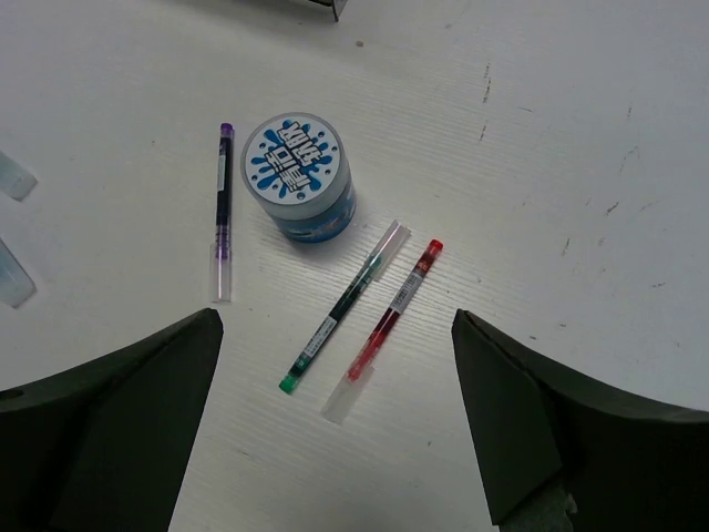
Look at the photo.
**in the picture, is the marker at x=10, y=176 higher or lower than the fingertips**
higher

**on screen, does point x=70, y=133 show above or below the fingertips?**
above

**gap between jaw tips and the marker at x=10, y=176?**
0.359 meters

